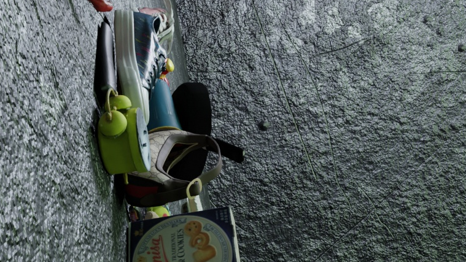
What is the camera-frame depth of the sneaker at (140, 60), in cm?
83.0
